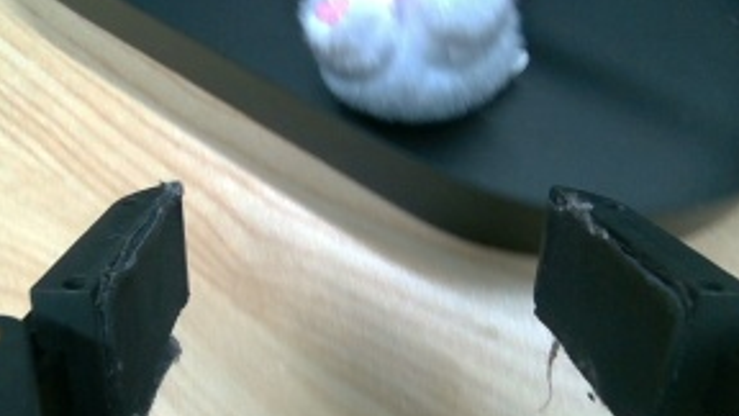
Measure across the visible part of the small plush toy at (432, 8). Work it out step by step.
Real size ~ 4.9 cm
Edges: (301, 8), (514, 8)
Size in the image = 514 - 301 = 213 px
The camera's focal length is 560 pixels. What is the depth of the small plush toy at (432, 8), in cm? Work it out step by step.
Distance from the camera = focal length * real size / size in the image = 560 * 4.9 / 213 = 12.9 cm
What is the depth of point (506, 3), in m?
0.12
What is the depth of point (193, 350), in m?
0.14
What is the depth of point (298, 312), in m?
0.14
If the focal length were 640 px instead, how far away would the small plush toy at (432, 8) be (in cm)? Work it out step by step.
Distance from the camera = focal length * real size / size in the image = 640 * 4.9 / 213 = 14.7 cm
